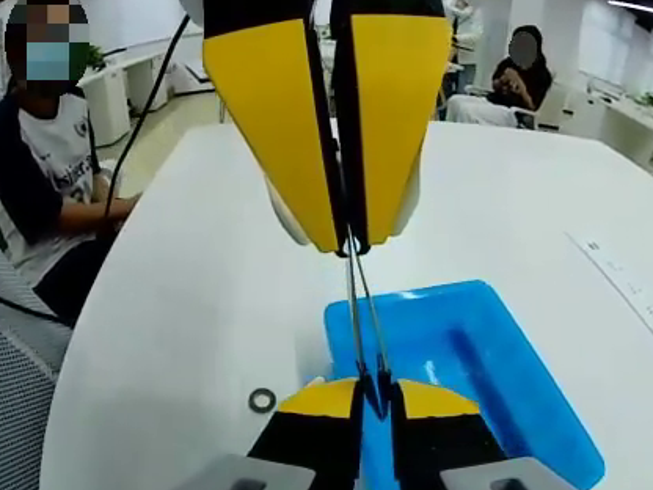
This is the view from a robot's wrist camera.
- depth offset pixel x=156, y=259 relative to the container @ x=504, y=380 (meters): 0.13
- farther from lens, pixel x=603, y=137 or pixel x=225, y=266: pixel x=603, y=137
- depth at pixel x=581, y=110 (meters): 2.24
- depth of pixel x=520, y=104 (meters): 1.84
